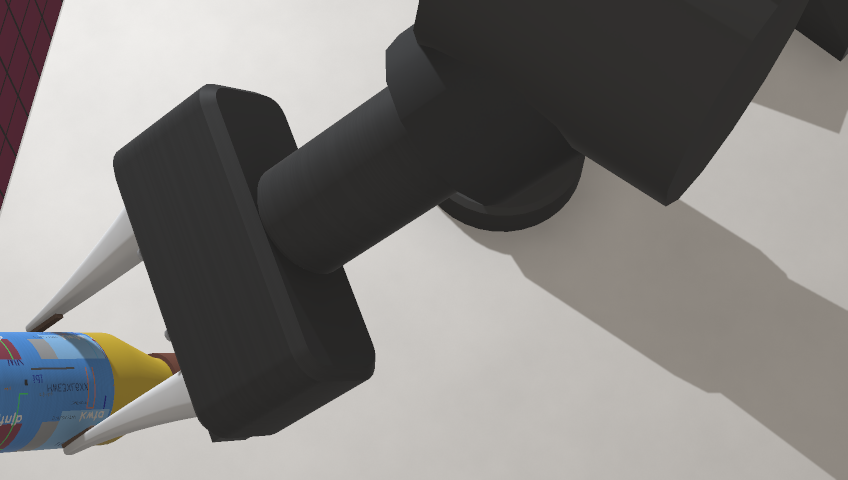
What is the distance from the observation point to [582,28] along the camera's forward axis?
465 mm

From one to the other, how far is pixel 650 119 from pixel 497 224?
1.991 feet

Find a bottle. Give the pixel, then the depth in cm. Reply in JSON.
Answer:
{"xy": [69, 384], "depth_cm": 62.5}

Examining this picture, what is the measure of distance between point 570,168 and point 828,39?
226 mm

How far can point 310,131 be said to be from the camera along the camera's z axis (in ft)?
3.662

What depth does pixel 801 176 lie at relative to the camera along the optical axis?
1.105 metres

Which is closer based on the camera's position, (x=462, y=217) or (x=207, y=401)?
(x=207, y=401)

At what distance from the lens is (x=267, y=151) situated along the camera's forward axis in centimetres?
58.5

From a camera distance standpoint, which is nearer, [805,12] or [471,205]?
[471,205]

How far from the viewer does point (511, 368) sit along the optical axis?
1046 mm

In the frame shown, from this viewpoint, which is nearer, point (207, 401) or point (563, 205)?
point (207, 401)

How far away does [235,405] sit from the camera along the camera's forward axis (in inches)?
22.00

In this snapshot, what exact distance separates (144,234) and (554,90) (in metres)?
0.185

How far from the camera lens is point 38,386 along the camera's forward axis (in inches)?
24.08

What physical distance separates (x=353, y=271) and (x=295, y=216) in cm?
52.5

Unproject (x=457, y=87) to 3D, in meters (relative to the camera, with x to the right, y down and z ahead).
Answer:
(0.011, -0.049, 0.498)

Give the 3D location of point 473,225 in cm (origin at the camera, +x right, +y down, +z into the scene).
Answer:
(3.4, -1.0, 108.1)

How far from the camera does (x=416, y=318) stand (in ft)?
3.478
